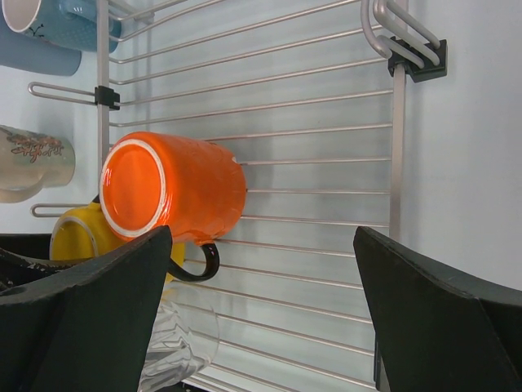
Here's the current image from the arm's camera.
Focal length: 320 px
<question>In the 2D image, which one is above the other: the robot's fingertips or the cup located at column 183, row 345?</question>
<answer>the robot's fingertips</answer>
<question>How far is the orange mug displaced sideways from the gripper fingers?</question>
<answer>5.6cm left</answer>
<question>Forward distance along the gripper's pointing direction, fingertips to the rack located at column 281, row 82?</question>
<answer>20.0cm</answer>
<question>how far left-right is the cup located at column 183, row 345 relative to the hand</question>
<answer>6.7cm left</answer>
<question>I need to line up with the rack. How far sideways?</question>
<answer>1.8cm right</answer>
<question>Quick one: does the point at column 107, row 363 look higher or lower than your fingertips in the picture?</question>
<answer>lower</answer>
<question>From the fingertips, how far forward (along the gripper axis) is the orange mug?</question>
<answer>6.4cm</answer>
